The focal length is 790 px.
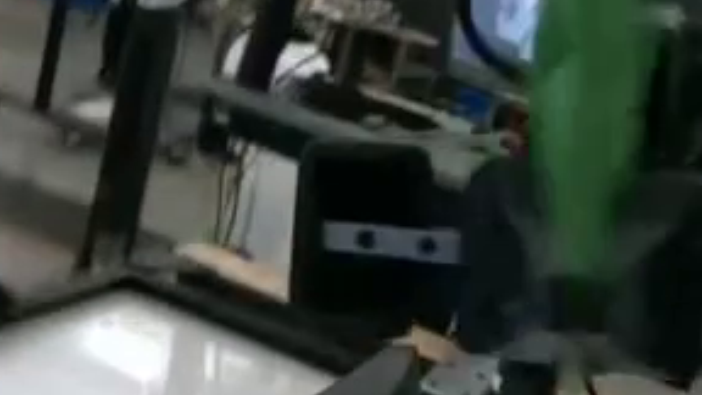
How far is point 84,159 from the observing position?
4.128 metres

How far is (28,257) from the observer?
2905mm

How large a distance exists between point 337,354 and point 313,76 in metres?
0.574

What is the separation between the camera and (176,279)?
2.528 ft

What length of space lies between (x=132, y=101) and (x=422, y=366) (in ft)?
6.616

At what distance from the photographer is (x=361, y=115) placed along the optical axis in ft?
3.741

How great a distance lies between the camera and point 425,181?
265mm

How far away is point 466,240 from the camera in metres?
0.241

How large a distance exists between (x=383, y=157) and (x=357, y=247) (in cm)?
3.1

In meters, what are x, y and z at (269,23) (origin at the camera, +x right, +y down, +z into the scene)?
(-0.104, -0.235, 1.133)

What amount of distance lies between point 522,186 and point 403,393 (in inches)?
5.75

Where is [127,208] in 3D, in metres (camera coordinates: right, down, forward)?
(-0.678, 0.039, 2.671)

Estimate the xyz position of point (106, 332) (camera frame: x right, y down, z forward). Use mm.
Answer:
(-187, 108, 666)

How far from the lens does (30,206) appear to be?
11.028ft

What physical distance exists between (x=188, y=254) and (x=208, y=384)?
23.9 centimetres

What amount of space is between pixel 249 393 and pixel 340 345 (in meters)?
0.118

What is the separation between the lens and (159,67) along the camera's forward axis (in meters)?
2.532

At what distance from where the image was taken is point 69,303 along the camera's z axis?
0.698 metres
